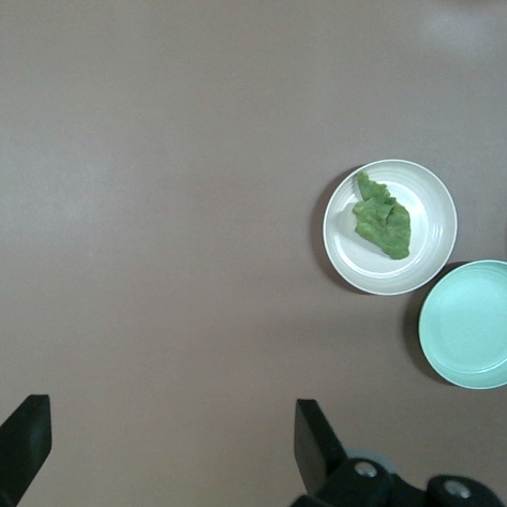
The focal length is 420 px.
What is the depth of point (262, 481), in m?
0.66
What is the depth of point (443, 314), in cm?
63.2
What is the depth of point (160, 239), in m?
0.62
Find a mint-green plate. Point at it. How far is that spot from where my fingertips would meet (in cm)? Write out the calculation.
Where the fingertips would meet: pixel (173, 418), depth ≈ 16.4 cm
Mint-green plate: pixel (480, 311), depth ≈ 63.3 cm
Forward = object depth − fingertip depth = 63.3 − 16.4 = 46.9 cm
Right of the fingertips ≈ 44.3 cm
Down from the fingertips ≈ 1.4 cm
Distance = √(forward² + right² + down²) = √(46.9² + 44.3² + 1.4²) = 64.5 cm
